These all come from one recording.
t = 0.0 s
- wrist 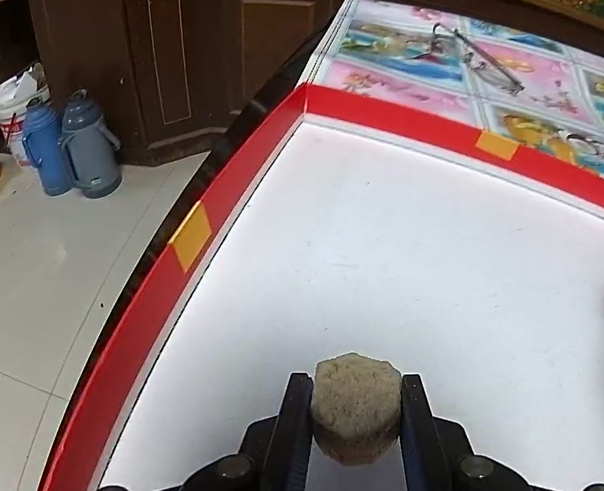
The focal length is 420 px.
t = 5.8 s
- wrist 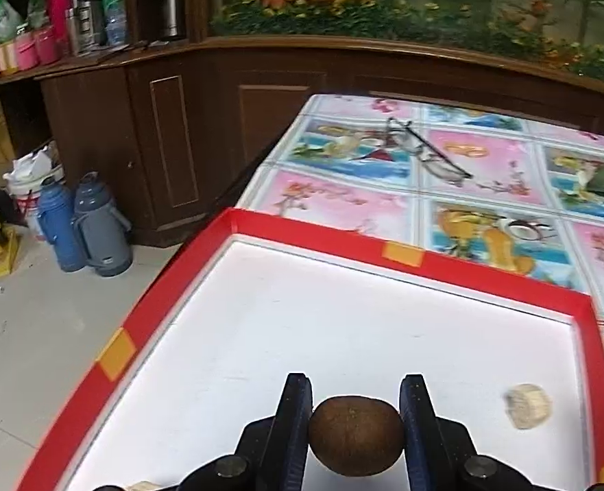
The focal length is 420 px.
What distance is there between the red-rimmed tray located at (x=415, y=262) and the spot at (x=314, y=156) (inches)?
7.8 inches
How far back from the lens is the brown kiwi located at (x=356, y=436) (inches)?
3.9 inches
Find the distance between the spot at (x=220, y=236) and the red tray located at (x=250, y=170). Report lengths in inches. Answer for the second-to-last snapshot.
1.5 inches
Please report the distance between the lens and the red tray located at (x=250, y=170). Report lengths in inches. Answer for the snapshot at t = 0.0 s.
7.9 inches
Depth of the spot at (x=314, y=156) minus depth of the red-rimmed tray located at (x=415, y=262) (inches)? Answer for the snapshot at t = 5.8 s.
6.3 inches
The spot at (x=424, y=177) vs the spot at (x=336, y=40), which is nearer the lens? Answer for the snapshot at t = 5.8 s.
The spot at (x=424, y=177)
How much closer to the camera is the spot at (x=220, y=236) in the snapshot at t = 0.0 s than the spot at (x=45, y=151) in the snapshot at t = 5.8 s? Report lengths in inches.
47.6 inches
